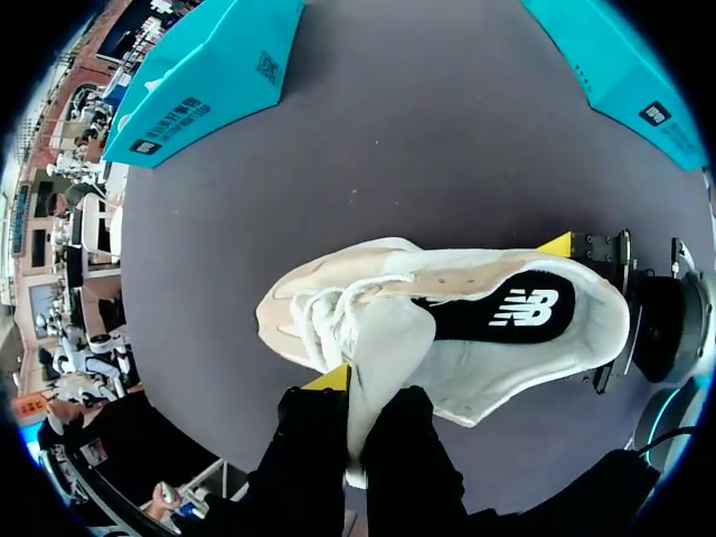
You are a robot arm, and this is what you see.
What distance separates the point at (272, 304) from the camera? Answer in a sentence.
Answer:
Relative to the camera, the point at (272, 304) sits at a depth of 18 centimetres.
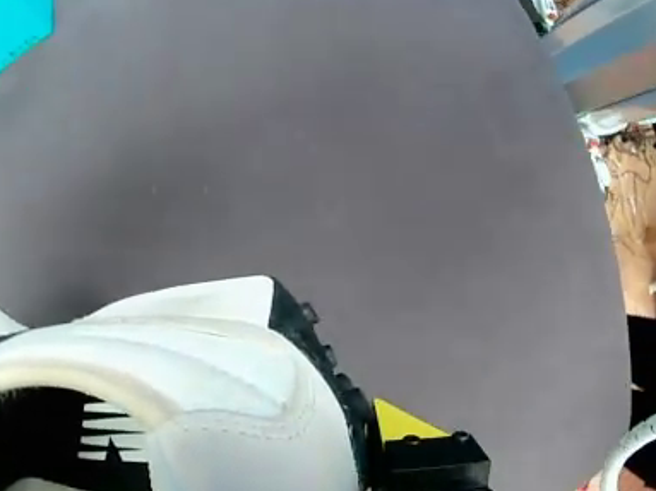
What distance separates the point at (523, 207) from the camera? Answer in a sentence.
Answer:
Relative to the camera, the point at (523, 207) sits at a depth of 40 centimetres.
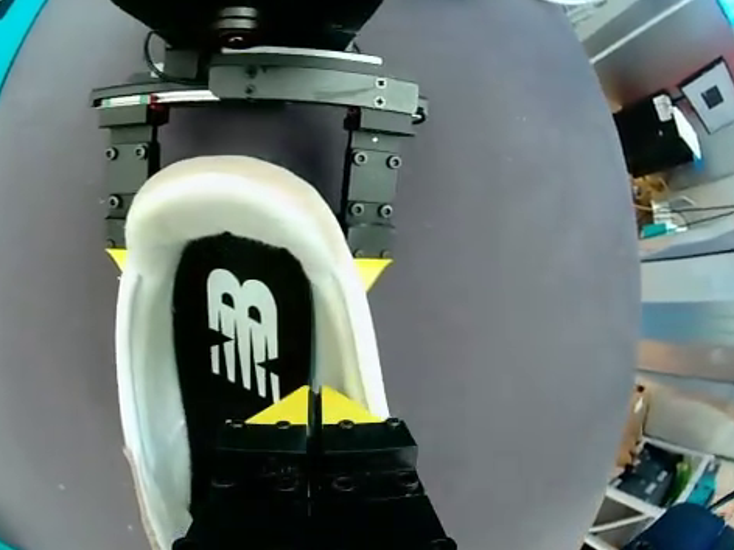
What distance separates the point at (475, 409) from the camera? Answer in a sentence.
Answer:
Relative to the camera, the point at (475, 409) sits at a depth of 21 centimetres.
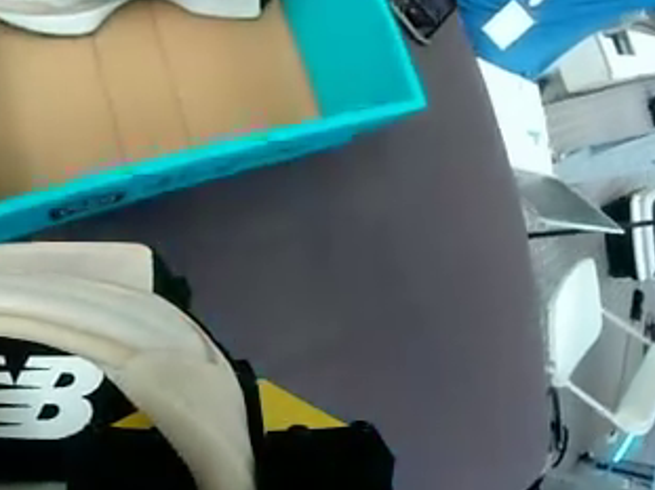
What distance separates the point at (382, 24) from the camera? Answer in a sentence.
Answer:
Relative to the camera, the point at (382, 24) sits at a depth of 34 centimetres.
